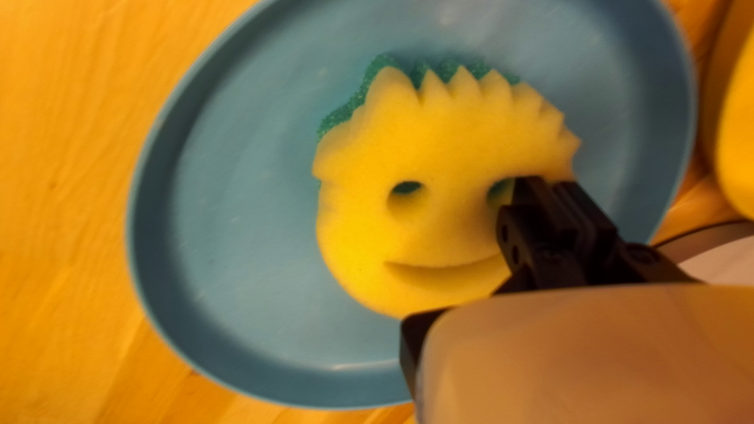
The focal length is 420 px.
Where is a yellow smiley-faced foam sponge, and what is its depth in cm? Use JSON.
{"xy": [425, 147], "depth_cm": 13.6}
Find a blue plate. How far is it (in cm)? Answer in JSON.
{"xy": [255, 314], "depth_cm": 21.8}
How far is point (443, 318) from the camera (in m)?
0.076
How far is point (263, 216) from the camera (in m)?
0.185
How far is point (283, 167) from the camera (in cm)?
17.4
